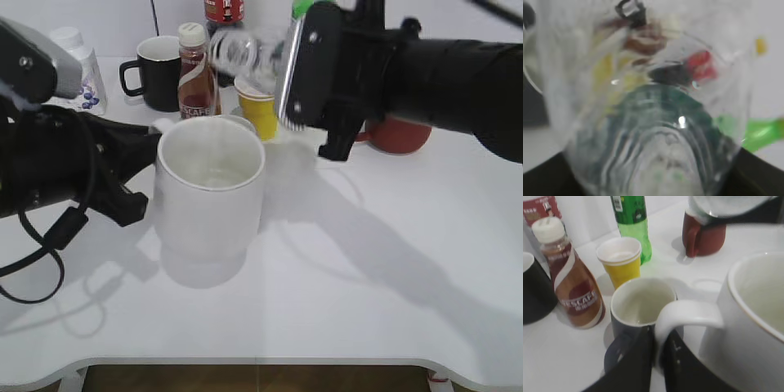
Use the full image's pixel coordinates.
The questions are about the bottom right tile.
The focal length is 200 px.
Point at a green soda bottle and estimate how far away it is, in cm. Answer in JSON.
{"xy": [631, 225], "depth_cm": 36.7}
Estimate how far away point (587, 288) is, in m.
0.273
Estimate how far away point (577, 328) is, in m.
0.311
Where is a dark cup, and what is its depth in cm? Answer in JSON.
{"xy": [641, 308], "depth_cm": 28.2}
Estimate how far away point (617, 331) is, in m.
0.220
